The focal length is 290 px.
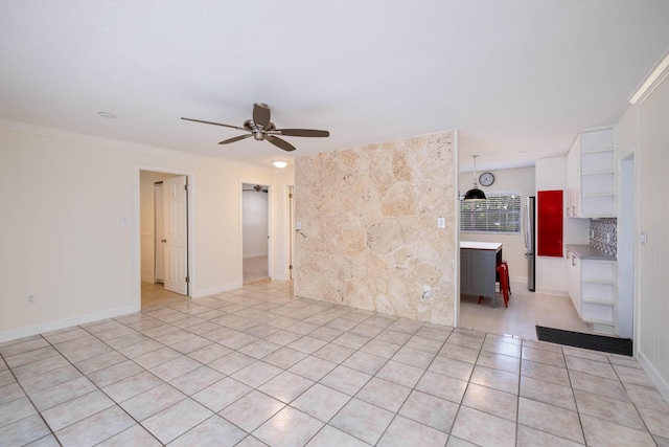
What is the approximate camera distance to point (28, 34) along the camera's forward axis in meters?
1.73

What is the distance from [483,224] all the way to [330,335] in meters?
5.25

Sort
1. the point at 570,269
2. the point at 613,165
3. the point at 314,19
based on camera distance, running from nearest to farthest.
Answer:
the point at 314,19 → the point at 613,165 → the point at 570,269

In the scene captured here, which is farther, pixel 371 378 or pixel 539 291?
pixel 539 291

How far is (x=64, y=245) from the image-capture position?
3713 mm

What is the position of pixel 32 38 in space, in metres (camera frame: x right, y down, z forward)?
(-1.81, -1.11, 1.76)

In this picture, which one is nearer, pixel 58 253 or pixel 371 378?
pixel 371 378

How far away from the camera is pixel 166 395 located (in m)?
2.26

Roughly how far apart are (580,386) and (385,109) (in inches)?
115

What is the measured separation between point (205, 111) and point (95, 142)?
6.97ft

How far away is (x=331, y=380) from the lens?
246 cm

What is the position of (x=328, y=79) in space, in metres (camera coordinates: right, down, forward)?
(-0.05, -1.13, 2.30)

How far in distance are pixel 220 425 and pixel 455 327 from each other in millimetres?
2853

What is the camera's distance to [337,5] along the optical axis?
4.99 ft

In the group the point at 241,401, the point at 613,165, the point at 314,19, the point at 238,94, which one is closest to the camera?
the point at 314,19

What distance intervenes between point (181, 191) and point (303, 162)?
86.8 inches

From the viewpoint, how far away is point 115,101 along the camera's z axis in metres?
2.71

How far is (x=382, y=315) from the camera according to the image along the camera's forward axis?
13.6 ft

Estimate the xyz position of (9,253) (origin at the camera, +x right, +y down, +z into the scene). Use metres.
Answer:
(-3.69, 0.35, 3.34)

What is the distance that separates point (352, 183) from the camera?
176 inches

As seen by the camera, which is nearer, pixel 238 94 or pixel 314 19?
pixel 314 19

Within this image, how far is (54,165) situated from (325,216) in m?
3.56

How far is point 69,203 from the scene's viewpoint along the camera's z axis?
12.3 feet
